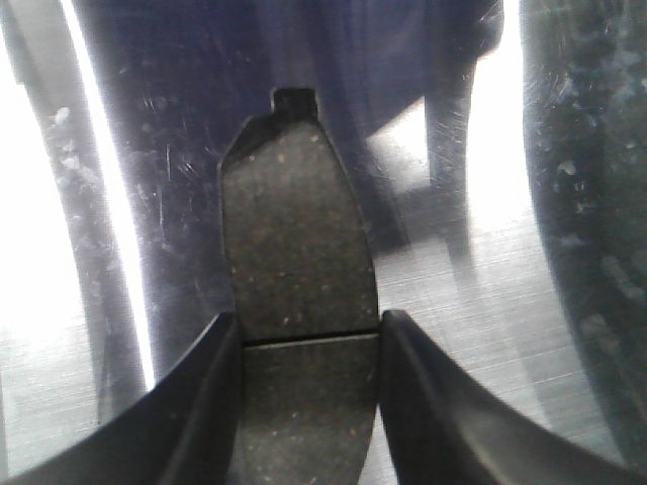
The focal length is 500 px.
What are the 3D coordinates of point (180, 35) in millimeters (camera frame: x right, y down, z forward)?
(-82, -115, 312)

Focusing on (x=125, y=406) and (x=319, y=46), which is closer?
(x=125, y=406)

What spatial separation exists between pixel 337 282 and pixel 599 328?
237mm

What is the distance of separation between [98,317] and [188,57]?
0.163 metres

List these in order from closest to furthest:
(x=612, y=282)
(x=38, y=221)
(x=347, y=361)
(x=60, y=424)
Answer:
(x=347, y=361)
(x=60, y=424)
(x=38, y=221)
(x=612, y=282)

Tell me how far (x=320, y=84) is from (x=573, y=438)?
0.811 ft

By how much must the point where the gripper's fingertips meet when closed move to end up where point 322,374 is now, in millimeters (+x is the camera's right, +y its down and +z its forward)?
(2, 7, 0)

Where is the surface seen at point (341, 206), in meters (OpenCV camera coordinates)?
(0.007, -0.003, 0.115)

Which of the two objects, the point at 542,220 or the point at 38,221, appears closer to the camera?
the point at 38,221

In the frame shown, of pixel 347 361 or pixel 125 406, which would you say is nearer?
pixel 347 361

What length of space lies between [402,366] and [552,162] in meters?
0.263

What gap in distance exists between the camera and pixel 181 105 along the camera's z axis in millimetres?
300

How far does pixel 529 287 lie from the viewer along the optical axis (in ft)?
0.952

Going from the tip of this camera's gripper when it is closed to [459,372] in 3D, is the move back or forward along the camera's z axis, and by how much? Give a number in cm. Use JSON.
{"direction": "back", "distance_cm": 3.3}

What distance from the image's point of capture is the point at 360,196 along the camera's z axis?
0.295m

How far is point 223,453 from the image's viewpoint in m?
0.094

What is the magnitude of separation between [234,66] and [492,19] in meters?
0.177

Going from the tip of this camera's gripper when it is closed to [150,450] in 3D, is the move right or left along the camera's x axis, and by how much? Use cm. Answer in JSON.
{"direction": "left", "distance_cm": 2.1}

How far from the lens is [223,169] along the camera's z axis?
0.115 metres

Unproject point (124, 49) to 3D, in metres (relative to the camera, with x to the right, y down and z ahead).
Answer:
(-0.114, -0.105, 0.306)

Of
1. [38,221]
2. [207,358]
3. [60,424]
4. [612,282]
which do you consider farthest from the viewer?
[612,282]

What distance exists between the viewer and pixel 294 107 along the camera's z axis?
0.117m

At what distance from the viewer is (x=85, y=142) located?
287mm

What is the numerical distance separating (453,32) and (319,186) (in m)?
0.266

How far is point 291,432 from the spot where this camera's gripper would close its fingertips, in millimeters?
23

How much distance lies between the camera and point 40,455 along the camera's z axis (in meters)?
0.245

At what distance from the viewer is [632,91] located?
13.19 inches
